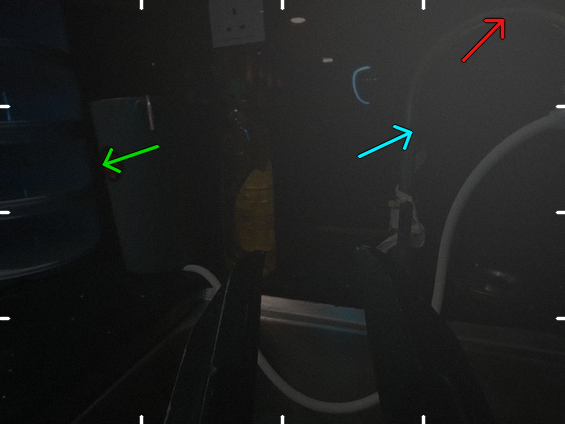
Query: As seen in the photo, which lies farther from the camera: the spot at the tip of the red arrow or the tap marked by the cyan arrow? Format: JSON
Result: {"result": "tap marked by the cyan arrow"}
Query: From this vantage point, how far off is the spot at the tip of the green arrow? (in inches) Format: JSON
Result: {"result_in": 19}
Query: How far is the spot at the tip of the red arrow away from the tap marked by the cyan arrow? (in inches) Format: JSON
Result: {"result_in": 5}
